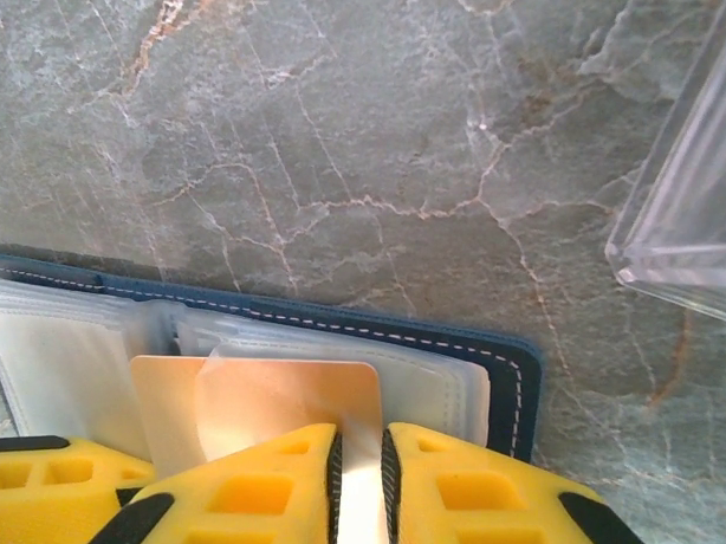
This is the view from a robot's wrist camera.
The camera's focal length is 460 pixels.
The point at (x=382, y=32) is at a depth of 71 mm.
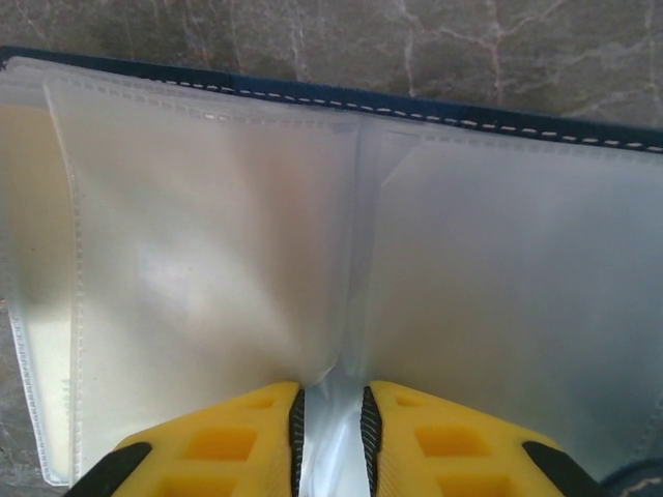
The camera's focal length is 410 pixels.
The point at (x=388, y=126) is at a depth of 75 mm.
